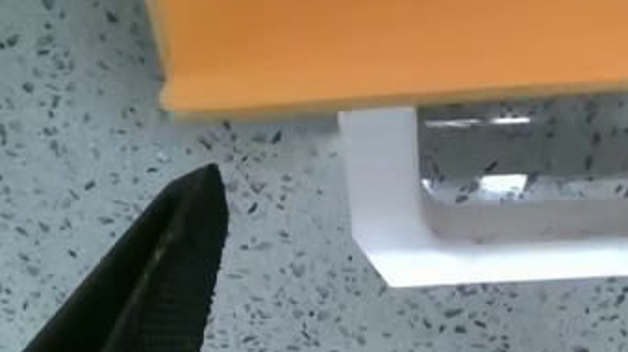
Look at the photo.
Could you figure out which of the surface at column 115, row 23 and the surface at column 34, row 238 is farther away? The surface at column 34, row 238
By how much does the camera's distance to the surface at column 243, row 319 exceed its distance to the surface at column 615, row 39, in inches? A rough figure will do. 4 in
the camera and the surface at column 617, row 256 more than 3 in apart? Yes
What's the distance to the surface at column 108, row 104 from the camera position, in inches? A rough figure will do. 6 in
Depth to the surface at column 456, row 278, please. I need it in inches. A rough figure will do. 5 in
